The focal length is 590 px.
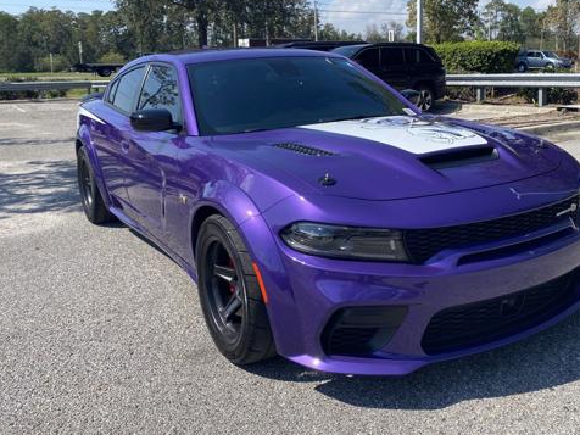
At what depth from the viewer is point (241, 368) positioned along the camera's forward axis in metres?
2.99

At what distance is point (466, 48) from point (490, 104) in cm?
322

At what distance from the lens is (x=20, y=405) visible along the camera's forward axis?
2814 mm

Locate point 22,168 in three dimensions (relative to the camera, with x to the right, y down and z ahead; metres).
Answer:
(-4.00, -0.74, 9.05)

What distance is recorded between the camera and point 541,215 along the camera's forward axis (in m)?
2.64

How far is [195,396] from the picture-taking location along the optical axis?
9.12ft

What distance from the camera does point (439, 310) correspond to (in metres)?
2.38

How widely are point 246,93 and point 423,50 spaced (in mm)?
11419

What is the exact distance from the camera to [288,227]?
2.48 metres

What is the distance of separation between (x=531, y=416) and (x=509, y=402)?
0.12m

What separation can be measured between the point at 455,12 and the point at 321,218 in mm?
51850

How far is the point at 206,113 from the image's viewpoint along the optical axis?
354cm

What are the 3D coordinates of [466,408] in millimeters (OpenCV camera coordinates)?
(764, 829, 2537)

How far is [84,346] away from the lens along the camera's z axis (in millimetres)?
3353

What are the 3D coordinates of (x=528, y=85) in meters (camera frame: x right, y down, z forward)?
(5.98, -3.30, 14.33)

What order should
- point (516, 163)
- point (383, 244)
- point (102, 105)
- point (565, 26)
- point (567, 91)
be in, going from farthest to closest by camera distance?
point (565, 26) → point (567, 91) → point (102, 105) → point (516, 163) → point (383, 244)

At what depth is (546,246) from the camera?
8.51 feet

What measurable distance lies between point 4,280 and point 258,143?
2496mm

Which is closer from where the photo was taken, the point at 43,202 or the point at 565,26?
the point at 43,202

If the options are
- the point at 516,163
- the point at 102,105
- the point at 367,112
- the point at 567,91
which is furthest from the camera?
the point at 567,91

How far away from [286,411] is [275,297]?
1.69 feet

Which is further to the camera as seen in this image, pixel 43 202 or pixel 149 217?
pixel 43 202
